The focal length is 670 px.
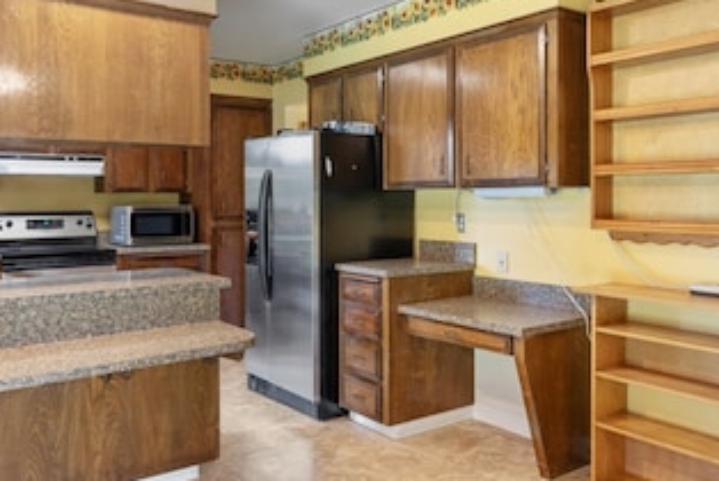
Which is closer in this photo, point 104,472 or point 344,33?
point 104,472

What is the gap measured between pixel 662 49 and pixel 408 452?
235 centimetres

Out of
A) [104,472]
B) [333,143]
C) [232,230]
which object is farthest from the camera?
[232,230]

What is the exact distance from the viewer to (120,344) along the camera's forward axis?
2681 mm

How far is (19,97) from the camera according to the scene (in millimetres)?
2843

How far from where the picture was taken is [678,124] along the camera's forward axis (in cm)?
301

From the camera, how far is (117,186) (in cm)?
536

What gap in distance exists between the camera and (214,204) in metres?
5.85

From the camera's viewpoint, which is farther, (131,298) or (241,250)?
(241,250)

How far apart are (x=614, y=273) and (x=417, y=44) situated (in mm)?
1765

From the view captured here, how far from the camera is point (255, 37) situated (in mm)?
4951

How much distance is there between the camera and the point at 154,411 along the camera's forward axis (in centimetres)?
302

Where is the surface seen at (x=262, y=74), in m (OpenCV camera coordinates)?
(-0.88, -1.51, 6.00)

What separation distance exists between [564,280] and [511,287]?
0.37 metres

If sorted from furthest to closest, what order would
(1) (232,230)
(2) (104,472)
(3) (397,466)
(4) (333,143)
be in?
1. (1) (232,230)
2. (4) (333,143)
3. (3) (397,466)
4. (2) (104,472)

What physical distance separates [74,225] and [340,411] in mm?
2611

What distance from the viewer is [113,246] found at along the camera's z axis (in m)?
5.33

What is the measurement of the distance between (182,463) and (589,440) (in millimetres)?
2011

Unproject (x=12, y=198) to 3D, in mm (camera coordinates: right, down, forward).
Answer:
(-2635, -328, 5096)

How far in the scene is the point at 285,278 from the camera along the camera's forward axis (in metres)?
4.34

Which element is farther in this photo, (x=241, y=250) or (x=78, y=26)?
(x=241, y=250)

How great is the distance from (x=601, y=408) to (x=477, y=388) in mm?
1084

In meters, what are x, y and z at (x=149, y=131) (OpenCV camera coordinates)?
(-0.99, -0.52, 3.15)
